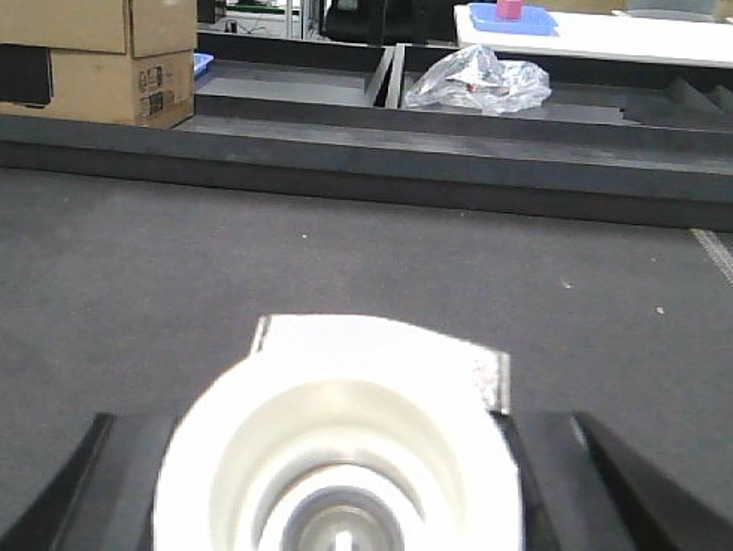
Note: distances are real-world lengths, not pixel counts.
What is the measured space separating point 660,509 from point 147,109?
1006 millimetres

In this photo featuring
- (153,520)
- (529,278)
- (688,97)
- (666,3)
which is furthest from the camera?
(666,3)

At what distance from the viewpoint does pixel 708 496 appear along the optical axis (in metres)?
0.565

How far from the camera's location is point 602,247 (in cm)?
90.1

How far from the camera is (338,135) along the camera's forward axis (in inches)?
45.89

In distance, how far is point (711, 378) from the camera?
2.272 ft

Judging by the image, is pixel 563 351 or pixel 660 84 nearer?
pixel 563 351

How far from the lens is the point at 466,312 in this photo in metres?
0.758

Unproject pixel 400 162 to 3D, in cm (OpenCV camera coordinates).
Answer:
(4.3, -14.4, 93.8)

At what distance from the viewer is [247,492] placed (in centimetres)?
9.8

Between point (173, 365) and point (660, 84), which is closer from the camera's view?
point (173, 365)

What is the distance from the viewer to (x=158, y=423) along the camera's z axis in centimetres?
10.2

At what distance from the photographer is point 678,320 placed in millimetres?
773

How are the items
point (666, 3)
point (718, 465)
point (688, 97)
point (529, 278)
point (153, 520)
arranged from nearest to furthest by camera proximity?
1. point (153, 520)
2. point (718, 465)
3. point (529, 278)
4. point (688, 97)
5. point (666, 3)

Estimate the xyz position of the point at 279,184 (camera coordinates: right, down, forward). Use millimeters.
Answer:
(-115, -121, 973)

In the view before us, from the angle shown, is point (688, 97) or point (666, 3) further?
point (666, 3)

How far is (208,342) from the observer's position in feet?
2.260

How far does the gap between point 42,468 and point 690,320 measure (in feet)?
2.044

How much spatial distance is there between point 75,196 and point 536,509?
0.937 m

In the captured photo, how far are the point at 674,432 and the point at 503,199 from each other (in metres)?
0.409

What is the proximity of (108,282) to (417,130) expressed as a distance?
60.9 cm

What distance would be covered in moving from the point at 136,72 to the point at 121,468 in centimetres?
94.2

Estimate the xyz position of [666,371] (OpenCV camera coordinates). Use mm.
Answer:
(276, 88, 697)
